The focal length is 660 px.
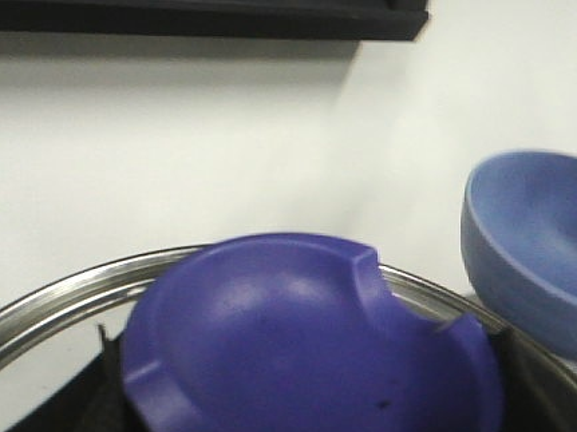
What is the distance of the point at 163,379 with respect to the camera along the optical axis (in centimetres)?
9.2

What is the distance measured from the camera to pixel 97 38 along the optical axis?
44.0 centimetres

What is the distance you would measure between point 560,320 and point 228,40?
0.304m

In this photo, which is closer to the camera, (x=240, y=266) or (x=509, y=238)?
(x=240, y=266)

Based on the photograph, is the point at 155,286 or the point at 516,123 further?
the point at 516,123

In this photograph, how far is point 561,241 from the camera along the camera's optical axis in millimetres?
415

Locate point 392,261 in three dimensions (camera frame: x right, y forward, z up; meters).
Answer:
(0.105, 0.662, -0.046)

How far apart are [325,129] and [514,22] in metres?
0.234

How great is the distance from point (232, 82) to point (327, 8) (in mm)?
98

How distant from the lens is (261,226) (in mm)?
563

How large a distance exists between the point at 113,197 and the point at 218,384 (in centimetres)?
40.2

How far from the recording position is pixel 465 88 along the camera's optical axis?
0.633m

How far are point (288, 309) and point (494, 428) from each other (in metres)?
0.039

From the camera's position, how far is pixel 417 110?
610 mm

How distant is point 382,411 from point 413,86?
52.8cm

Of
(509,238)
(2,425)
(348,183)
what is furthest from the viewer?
(348,183)

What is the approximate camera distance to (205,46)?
1.582ft

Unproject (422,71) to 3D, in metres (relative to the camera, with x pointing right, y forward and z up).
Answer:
(0.123, 0.598, 0.133)

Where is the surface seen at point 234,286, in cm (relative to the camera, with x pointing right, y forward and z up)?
(-0.9, 11.5, -1.2)

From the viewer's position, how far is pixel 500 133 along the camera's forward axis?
68.1 centimetres

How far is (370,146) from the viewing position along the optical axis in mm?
596

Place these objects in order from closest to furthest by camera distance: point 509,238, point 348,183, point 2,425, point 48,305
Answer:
point 48,305, point 509,238, point 2,425, point 348,183

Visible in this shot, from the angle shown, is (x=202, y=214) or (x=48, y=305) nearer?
(x=48, y=305)
